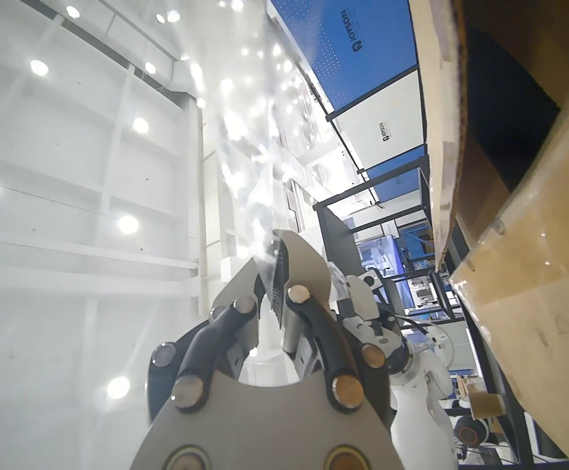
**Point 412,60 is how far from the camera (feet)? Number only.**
6.2

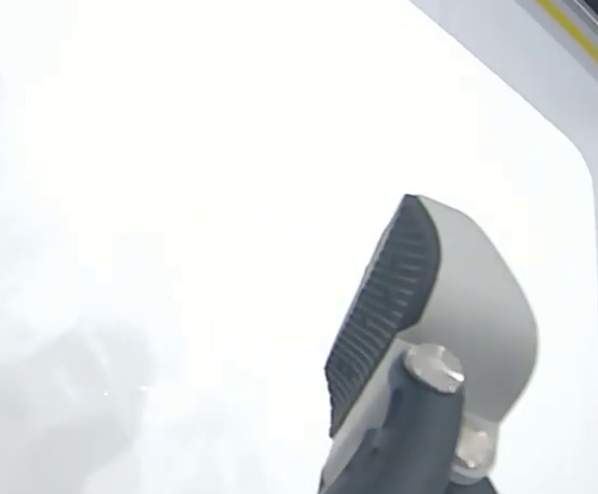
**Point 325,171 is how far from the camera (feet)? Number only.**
0.9

